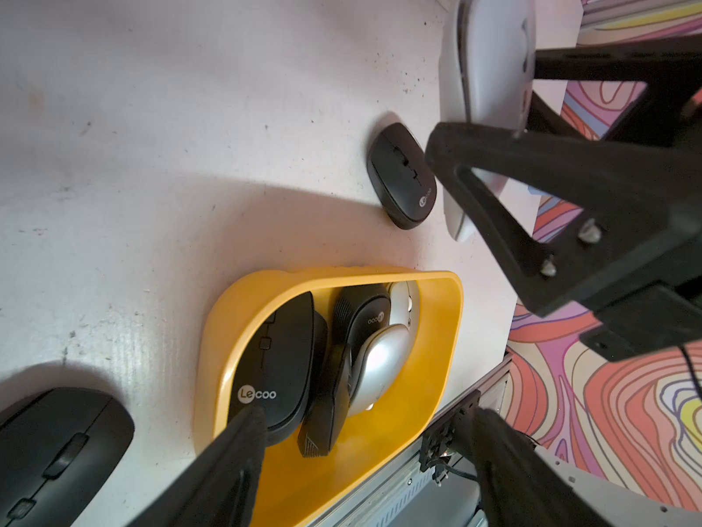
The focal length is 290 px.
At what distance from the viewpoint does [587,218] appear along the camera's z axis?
89 millimetres

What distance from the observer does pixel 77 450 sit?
14.5 cm

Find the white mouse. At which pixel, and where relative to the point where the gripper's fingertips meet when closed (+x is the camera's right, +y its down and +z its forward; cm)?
(490, 68), offset (4.9, -11.9, 1.3)

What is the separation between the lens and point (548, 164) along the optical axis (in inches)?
3.50

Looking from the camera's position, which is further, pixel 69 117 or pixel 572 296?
pixel 69 117

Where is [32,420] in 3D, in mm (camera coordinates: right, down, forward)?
(-138, 64, 136)

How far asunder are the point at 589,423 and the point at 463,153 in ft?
2.606

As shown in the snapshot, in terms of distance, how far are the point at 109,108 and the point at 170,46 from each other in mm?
41

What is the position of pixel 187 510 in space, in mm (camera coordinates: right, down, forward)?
(-33, 47, 62)

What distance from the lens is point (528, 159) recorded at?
93mm

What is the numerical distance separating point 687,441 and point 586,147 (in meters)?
0.777

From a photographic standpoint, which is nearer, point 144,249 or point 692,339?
point 692,339

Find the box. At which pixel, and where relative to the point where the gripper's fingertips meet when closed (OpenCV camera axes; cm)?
(440,356), offset (9.5, 4.7, 22.6)

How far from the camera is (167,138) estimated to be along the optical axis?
6.18 inches

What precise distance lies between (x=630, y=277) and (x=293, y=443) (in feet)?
0.823

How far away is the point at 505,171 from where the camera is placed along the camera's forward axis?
0.102m

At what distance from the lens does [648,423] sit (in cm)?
55.3

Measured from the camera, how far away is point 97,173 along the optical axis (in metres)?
0.143
